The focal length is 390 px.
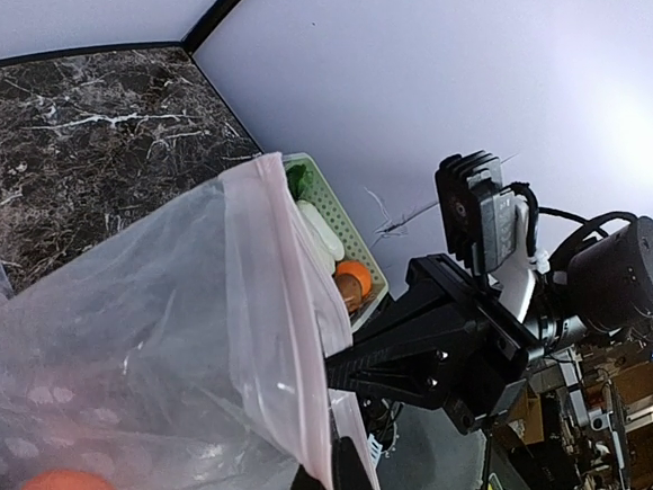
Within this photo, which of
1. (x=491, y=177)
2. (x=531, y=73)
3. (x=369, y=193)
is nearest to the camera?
(x=491, y=177)

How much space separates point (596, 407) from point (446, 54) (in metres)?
0.83

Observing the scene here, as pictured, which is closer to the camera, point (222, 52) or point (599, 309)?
point (599, 309)

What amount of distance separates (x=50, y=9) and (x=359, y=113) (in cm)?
57.6

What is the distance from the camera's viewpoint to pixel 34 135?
375 millimetres

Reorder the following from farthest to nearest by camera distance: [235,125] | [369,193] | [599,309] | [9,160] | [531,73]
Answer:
[369,193] → [235,125] → [531,73] → [9,160] → [599,309]

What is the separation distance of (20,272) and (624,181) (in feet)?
3.08

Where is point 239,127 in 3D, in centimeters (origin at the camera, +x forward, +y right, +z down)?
(72.8, -17.2, -23.2)

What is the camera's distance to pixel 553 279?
8.87 inches

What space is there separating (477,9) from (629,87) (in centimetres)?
31.6

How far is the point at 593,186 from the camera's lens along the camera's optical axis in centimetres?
61.3

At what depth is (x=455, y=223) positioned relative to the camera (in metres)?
0.18

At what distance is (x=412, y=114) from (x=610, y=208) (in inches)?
17.26

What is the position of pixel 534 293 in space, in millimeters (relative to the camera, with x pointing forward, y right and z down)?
(217, 130, 30)

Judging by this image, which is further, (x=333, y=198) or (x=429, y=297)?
(x=333, y=198)

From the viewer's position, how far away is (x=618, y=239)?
0.18 meters

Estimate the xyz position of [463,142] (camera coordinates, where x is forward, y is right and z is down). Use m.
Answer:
(0.675, 0.256, -0.191)

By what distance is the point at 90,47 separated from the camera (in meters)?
0.50

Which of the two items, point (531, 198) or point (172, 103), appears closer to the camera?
point (531, 198)

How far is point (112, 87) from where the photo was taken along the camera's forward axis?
20.06 inches

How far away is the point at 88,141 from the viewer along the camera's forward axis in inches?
17.35

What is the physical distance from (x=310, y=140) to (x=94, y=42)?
1.540ft

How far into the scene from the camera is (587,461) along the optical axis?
302.2 cm
